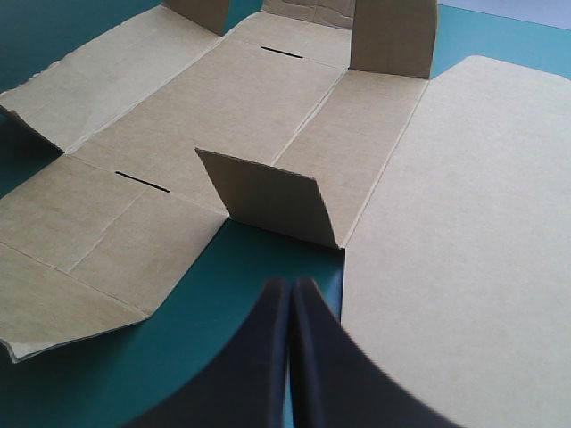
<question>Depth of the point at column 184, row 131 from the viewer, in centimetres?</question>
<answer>~44.3 cm.</answer>
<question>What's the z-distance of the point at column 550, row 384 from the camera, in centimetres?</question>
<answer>~27.5 cm.</answer>
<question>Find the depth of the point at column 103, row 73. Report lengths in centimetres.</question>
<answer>~50.9 cm.</answer>
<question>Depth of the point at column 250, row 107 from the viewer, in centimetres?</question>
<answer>~47.7 cm.</answer>
